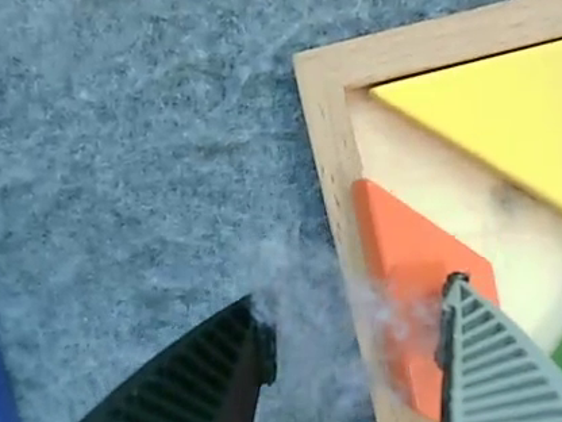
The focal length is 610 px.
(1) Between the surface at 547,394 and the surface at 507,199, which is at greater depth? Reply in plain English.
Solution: Between the surface at 547,394 and the surface at 507,199, the one lying at greater depth is the surface at 507,199.
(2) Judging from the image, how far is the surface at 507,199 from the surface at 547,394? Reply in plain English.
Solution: The 3D distance between the surface at 507,199 and the surface at 547,394 comes to 5.1 centimetres.
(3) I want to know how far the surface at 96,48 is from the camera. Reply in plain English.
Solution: Looking through the camera, the surface at 96,48 is about 13.4 centimetres away.
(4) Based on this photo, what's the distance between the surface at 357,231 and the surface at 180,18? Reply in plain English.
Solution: Taking depth into account, the surface at 357,231 and the surface at 180,18 are 5.9 centimetres apart.
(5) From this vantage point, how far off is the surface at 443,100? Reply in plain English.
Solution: Relative to the camera, the surface at 443,100 sits at a depth of 12.2 centimetres.
